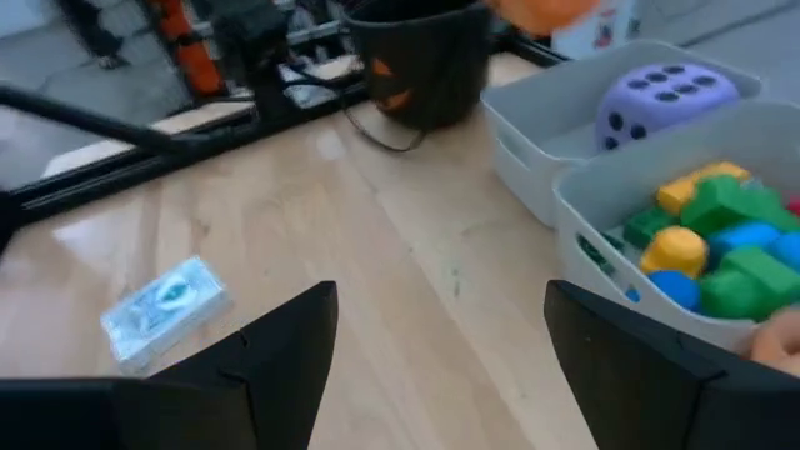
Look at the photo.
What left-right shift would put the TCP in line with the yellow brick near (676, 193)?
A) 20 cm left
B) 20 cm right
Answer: B
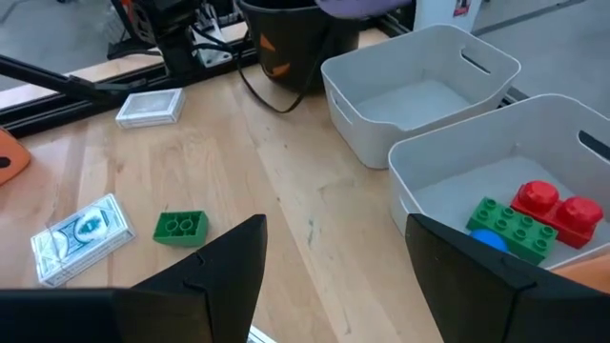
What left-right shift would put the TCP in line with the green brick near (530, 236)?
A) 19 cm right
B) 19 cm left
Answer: A
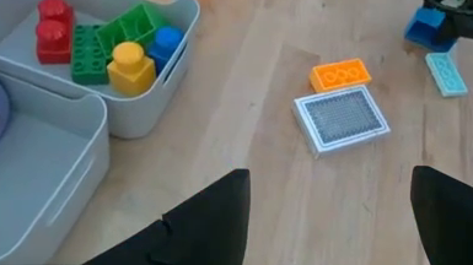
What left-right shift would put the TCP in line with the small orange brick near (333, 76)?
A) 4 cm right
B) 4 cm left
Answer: A
